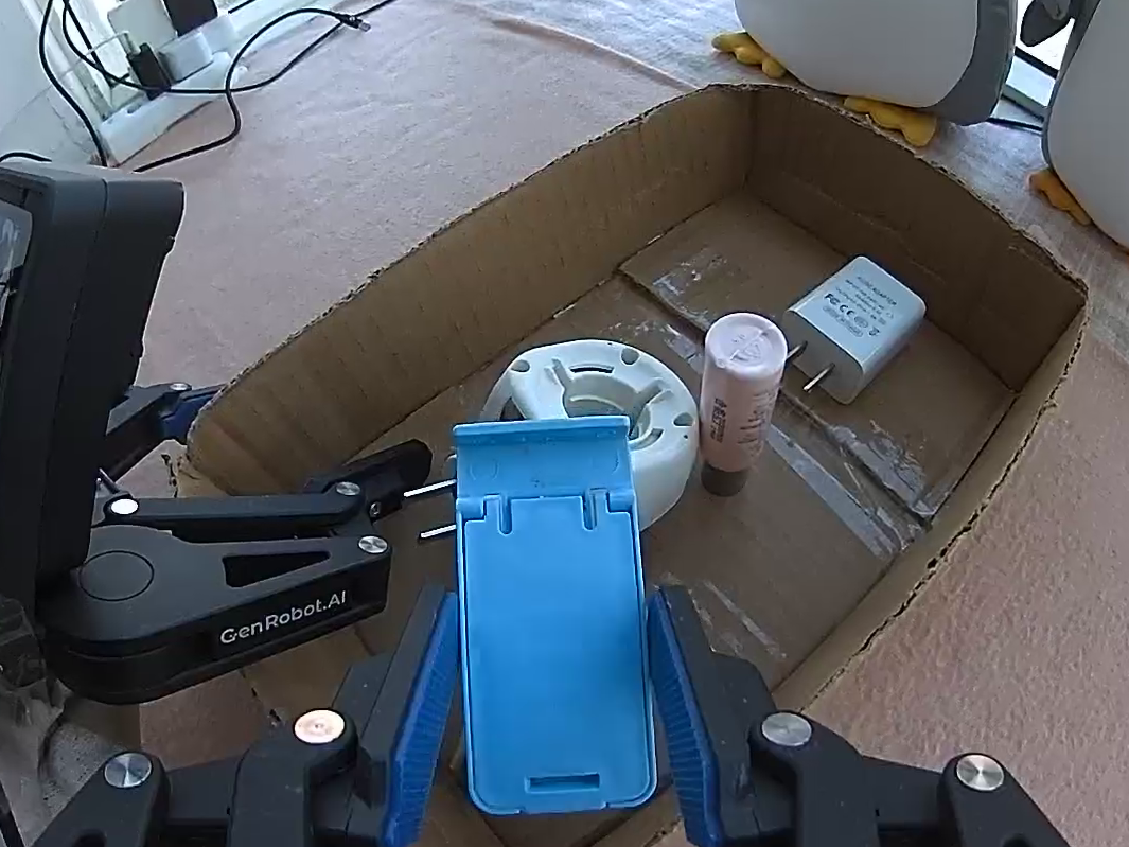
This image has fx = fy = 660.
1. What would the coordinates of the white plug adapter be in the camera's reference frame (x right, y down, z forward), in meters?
(0.103, -0.037, 0.201)
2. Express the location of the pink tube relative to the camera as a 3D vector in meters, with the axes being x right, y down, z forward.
(0.047, -0.009, 0.156)
